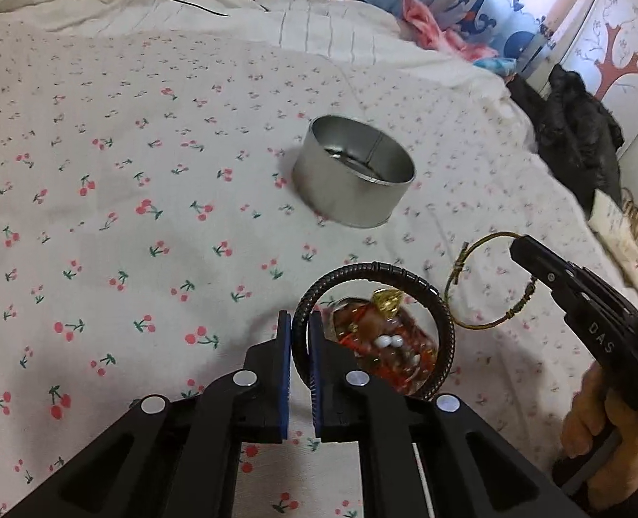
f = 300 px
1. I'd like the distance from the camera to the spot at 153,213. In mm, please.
around 170 mm
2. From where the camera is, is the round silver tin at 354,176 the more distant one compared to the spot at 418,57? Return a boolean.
false
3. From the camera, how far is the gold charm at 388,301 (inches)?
around 7.3 in
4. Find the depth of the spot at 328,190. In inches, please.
around 8.7 in
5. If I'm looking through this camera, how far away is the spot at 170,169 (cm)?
around 19.3 cm
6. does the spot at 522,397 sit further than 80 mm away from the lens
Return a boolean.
true
